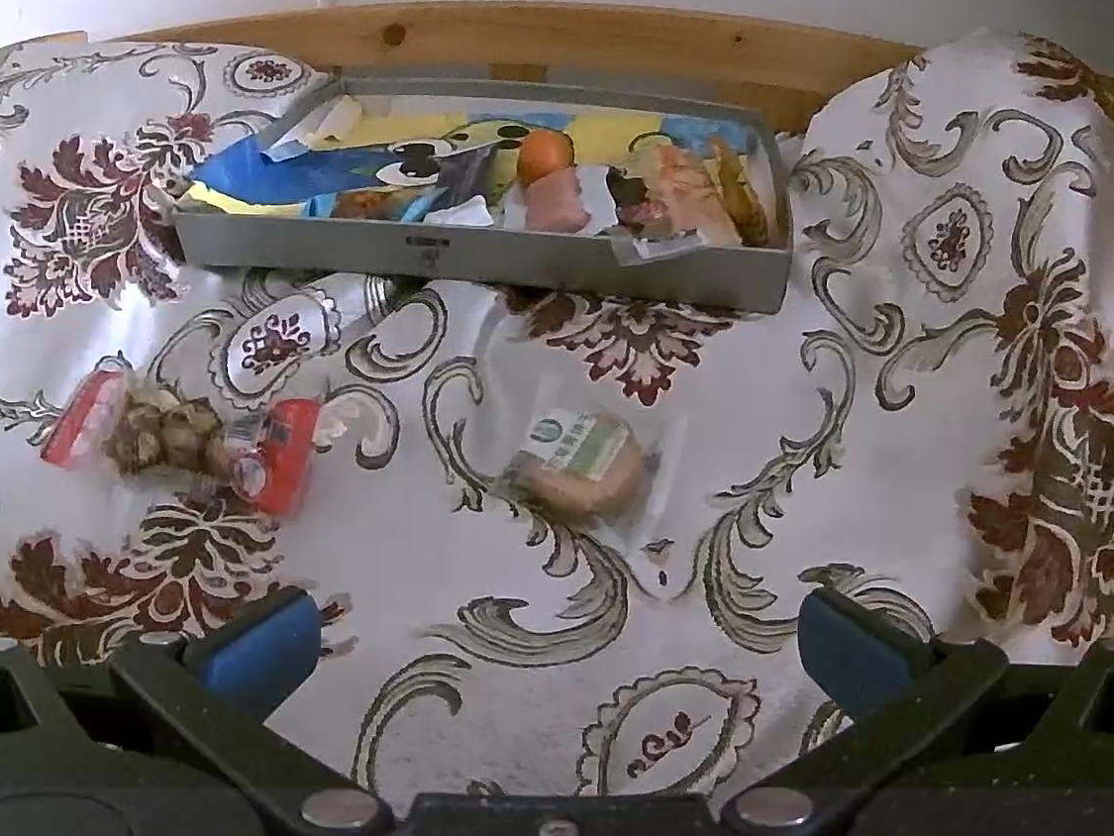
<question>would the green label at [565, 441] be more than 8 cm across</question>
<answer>No</answer>
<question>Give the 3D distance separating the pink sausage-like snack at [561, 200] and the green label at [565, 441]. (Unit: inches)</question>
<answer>About 5.8 in.</answer>
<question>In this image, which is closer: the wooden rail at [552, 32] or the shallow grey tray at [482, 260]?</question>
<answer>The shallow grey tray sits closer.</answer>
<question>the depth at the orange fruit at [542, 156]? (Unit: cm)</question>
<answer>Approximately 41.6 cm.</answer>
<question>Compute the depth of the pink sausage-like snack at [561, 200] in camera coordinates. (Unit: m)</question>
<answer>The depth is 0.387 m.</answer>
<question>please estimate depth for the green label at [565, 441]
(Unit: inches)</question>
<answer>The depth is 12.2 in.</answer>
